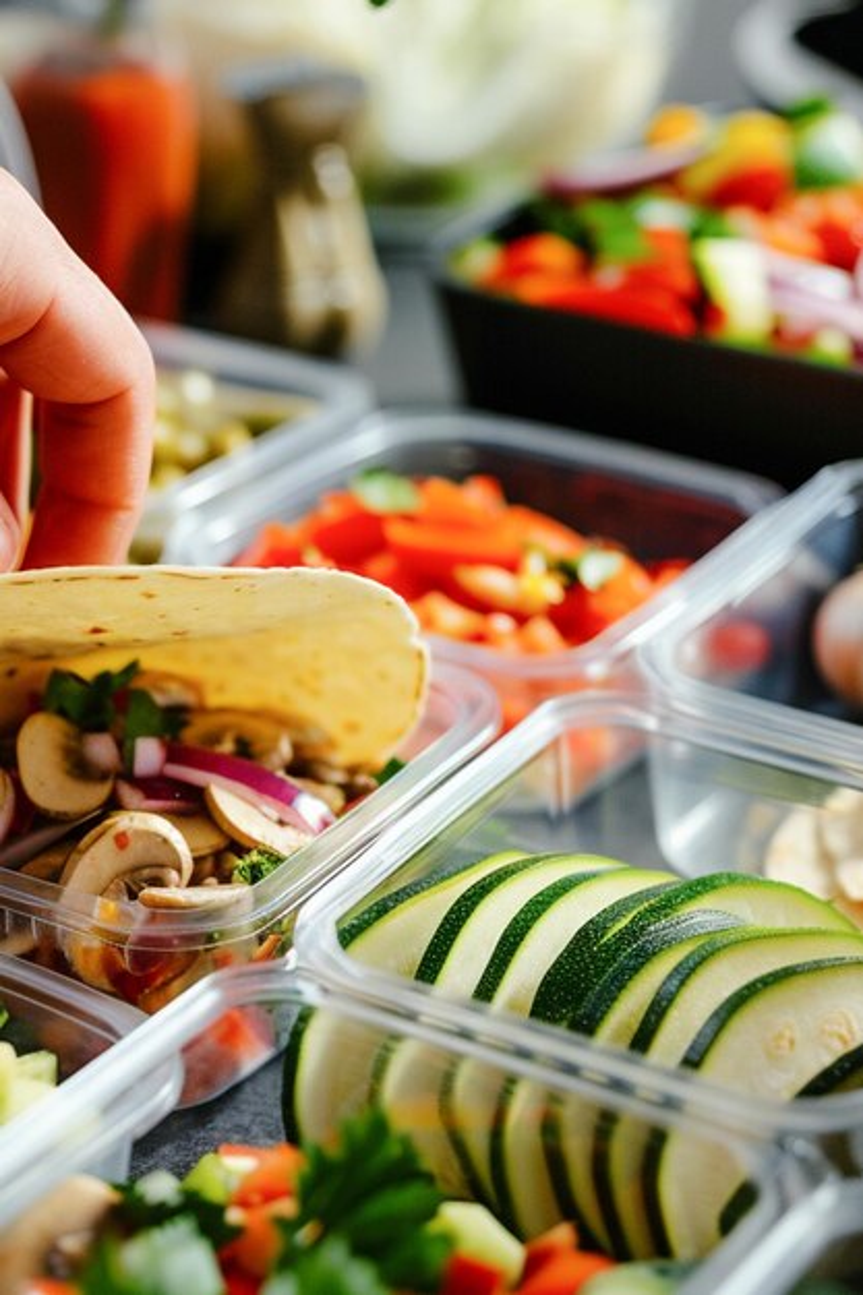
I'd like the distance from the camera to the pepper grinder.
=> I'd say 0.967 metres.
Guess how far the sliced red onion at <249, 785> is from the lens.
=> The depth is 0.659 metres.
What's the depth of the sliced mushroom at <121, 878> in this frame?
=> Its depth is about 0.635 metres.
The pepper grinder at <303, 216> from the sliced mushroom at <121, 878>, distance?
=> I get 0.381 metres.
